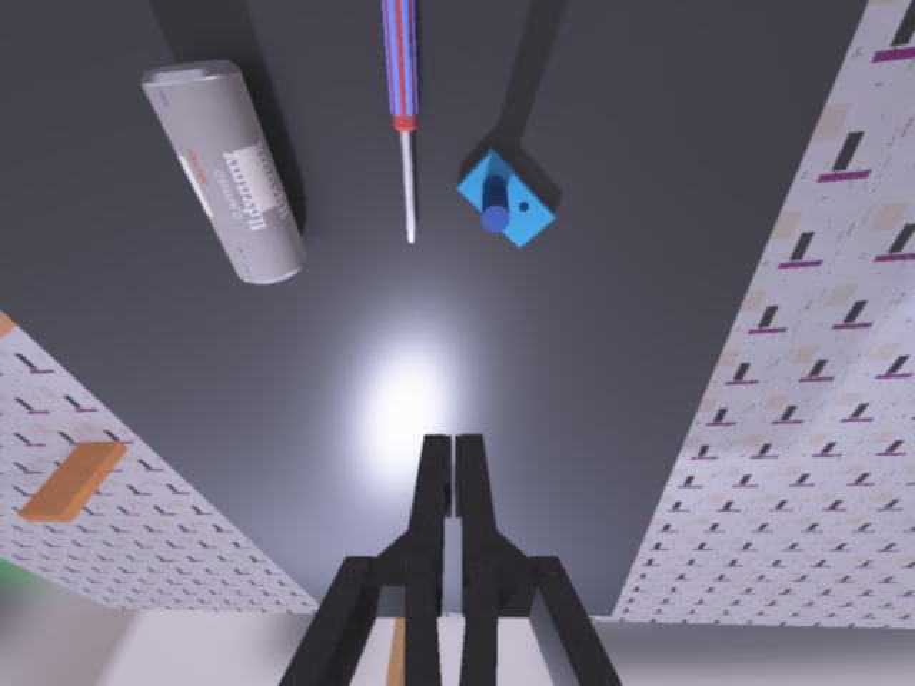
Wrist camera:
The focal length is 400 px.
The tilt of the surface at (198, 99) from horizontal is 28 degrees.
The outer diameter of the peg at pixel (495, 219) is 1.7 cm.
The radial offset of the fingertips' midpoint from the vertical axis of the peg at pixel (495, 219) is 2.0 cm.
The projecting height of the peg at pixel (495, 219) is 5.3 cm.
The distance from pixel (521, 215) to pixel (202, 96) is 20.8 cm.
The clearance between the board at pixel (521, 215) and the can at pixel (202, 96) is 12.3 cm.
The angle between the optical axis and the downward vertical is 42 degrees.
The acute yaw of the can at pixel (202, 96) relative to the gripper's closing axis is 86 degrees.
